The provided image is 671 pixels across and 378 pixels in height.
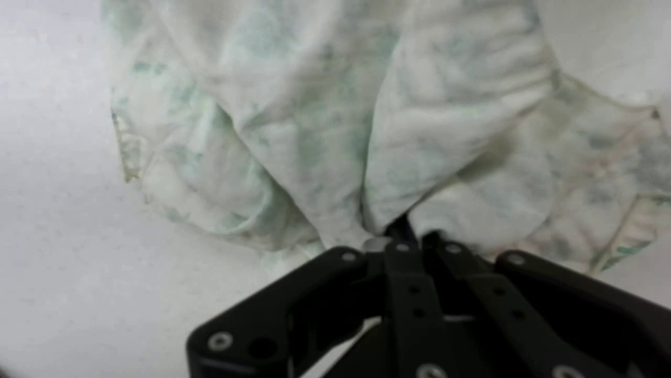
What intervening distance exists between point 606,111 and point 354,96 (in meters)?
0.095

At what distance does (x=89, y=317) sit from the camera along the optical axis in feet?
0.802

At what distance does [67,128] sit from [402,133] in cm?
16.4

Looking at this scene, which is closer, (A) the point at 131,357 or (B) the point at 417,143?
(B) the point at 417,143

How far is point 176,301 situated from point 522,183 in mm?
194

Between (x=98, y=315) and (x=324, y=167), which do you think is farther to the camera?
(x=98, y=315)

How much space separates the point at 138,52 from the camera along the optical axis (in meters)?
0.146

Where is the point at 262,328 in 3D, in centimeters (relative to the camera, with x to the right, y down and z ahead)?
(-1.7, 3.2, 9.0)

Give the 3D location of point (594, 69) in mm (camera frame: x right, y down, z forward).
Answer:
(95, -45, 143)

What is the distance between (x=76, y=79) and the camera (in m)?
0.175

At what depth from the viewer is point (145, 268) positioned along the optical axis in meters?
0.218

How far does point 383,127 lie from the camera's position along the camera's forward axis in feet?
0.433

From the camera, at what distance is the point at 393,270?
0.358ft

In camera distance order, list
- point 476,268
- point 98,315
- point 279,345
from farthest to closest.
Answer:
point 98,315 → point 476,268 → point 279,345

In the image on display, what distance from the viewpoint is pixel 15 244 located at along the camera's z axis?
228 millimetres

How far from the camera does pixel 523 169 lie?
0.138m

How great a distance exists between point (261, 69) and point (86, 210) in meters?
0.145

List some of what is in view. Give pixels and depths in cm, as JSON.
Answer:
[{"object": "cloth", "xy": [314, 121], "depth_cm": 13.5}]
